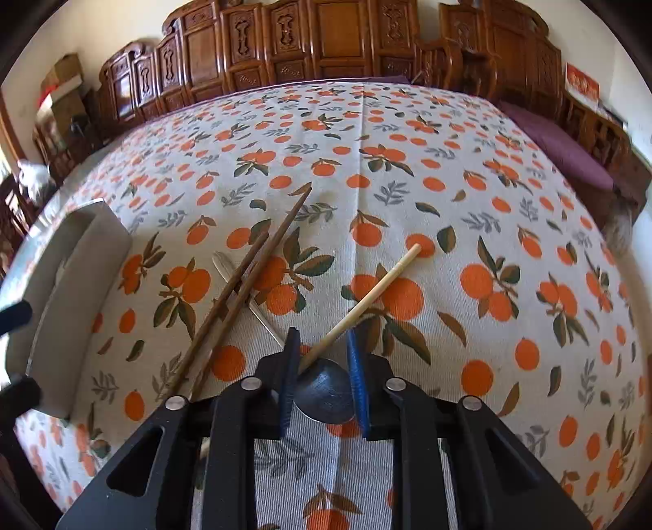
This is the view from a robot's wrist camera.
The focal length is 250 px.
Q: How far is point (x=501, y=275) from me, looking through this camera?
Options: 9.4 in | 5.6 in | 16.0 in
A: 5.6 in
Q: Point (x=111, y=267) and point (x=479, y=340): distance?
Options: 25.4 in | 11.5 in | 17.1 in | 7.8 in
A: 11.5 in
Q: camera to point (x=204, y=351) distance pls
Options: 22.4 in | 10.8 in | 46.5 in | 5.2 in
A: 5.2 in
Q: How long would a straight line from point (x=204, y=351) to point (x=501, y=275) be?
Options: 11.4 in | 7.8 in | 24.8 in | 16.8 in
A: 7.8 in
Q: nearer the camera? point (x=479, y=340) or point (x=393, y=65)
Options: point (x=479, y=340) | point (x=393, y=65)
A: point (x=479, y=340)
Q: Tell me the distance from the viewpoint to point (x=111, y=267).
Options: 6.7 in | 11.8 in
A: 6.7 in
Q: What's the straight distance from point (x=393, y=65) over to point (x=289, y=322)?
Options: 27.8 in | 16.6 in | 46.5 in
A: 46.5 in
